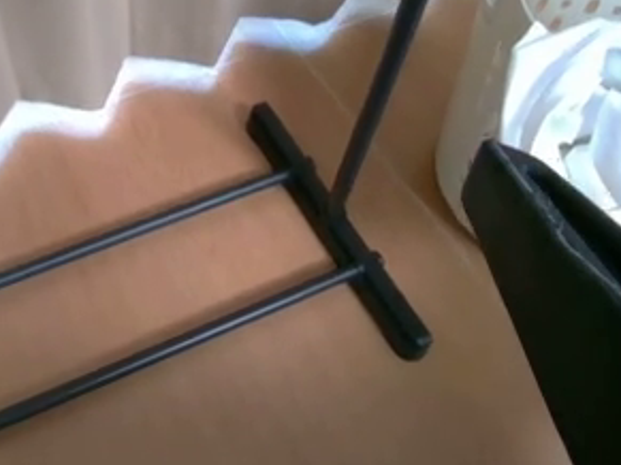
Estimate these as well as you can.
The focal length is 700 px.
**In this picture, how far from the camera is pixel (402, 158) in millimetres? Digits only.**
1047

**In this picture, how far from the camera is pixel (553, 60) in millimetres? Digits only.**
686

**In this picture, how far from the camera is pixel (137, 15) in millimetres? Digits only.**
926

**In this picture, how far from the camera is pixel (395, 107) in millimetres? Digits only.**
1098

**In this picture, how far from the camera is pixel (389, 269) in millimetres? Digits only.**
938

**In this picture, how far from the camera is pixel (440, 131) in millimetres? Digits only.**
1088

**Please tell me the depth of pixel (449, 274) as seen from the camera. I need it in millimetres. Digits only.**
952

